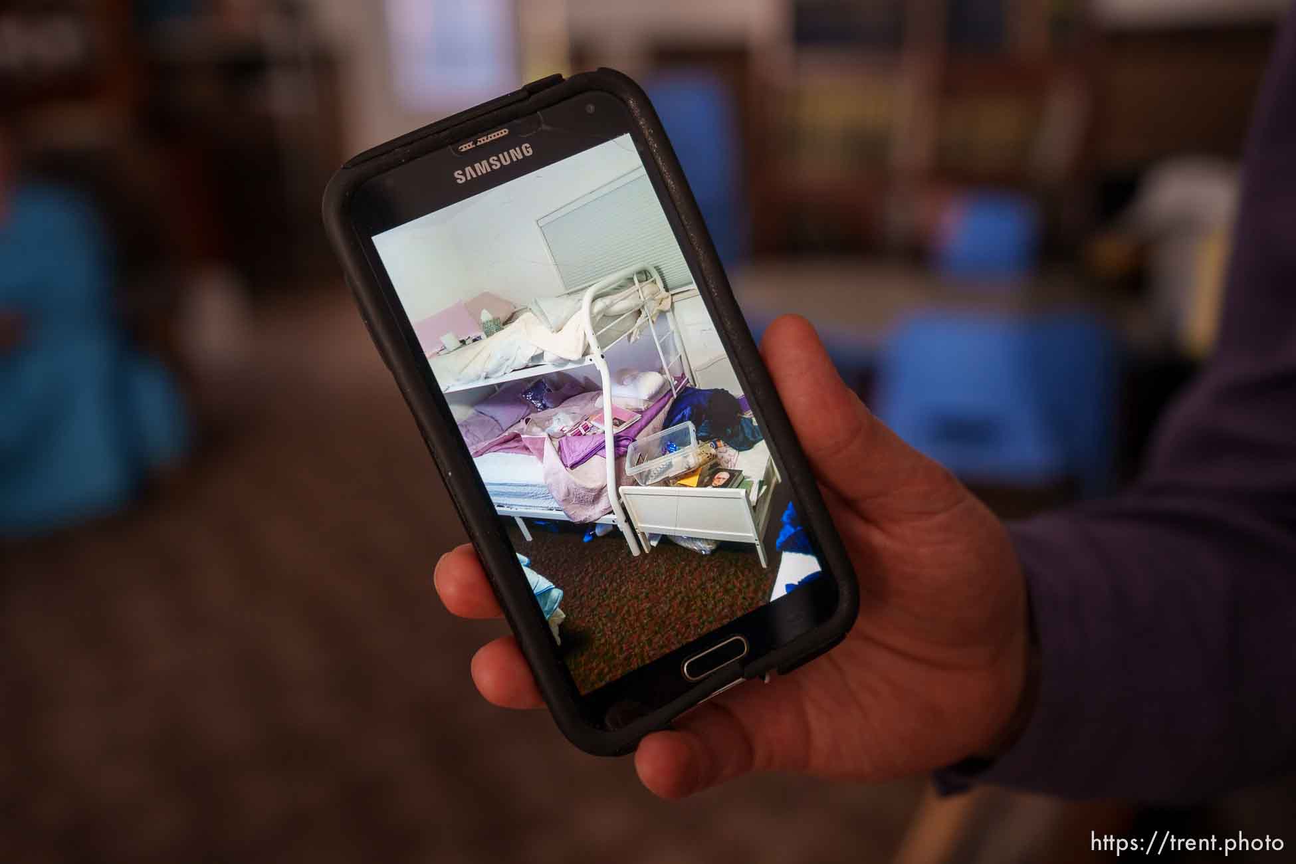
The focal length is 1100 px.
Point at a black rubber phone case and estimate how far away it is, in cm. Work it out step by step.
Pixel: (458, 452)
Endpoints: (452, 121), (706, 696)
Span in pixels = √((706 − 452)² + (696 − 121)²) = 629 px
Physical span ≈ 14.2 cm
Distance from the camera = focal length × physical span / span in pixels = 1100 × 14.2 / 629 = 24.8 cm
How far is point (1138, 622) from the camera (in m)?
0.28
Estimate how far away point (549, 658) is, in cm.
24.9
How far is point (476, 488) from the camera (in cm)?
24.9
